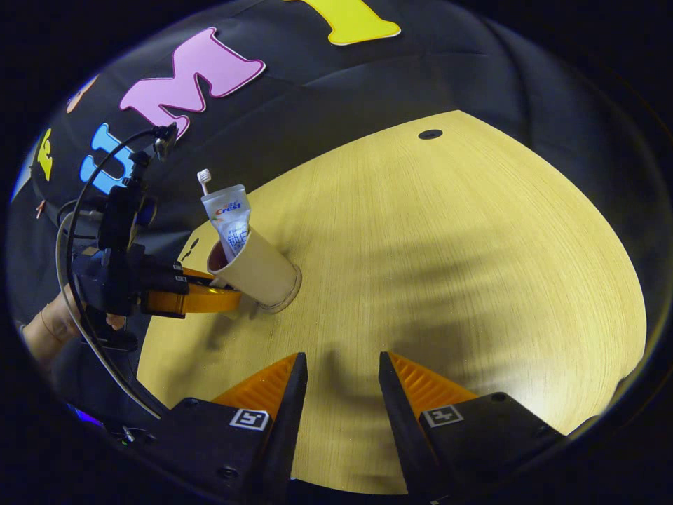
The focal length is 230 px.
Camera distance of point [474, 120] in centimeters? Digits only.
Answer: 34.1
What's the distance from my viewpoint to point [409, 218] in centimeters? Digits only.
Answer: 27.9
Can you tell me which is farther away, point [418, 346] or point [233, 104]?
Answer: point [233, 104]
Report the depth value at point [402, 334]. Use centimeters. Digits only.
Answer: 19.7
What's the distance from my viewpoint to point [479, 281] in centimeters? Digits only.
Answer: 18.5
